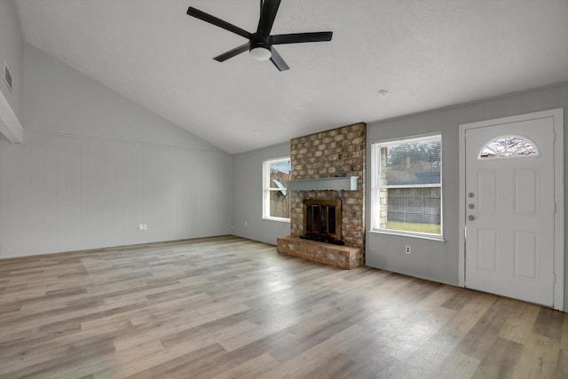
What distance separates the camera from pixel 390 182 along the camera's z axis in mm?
4512

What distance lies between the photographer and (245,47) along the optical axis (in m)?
2.44

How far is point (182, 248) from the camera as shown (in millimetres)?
6043

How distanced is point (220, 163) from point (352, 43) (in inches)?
213

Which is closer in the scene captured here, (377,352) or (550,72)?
(377,352)

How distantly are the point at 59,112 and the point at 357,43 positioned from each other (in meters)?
5.77

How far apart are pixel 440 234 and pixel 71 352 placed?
4.30m

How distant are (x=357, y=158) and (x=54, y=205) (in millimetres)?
5881

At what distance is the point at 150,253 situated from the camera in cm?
551

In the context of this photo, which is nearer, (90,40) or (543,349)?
(543,349)

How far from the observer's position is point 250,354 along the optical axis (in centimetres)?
211

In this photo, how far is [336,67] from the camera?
3516 mm

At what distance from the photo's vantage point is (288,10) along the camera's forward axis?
2.88 metres

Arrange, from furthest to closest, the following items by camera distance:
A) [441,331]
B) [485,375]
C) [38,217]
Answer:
1. [38,217]
2. [441,331]
3. [485,375]

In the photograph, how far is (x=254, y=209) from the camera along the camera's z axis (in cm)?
717

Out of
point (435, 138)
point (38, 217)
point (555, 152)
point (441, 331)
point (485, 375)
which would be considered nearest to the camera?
point (485, 375)

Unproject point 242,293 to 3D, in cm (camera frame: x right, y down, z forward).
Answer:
(-51, 129, 338)

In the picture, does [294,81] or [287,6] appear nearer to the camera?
[287,6]

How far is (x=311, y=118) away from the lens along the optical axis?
4.90m

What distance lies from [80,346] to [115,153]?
4.83 metres

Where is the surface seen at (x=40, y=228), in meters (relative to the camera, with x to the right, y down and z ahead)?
(-4.69, 0.75, 5.25)

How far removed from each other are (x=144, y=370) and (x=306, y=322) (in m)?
1.39

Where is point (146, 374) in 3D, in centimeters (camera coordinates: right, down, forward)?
(-94, 126, 186)
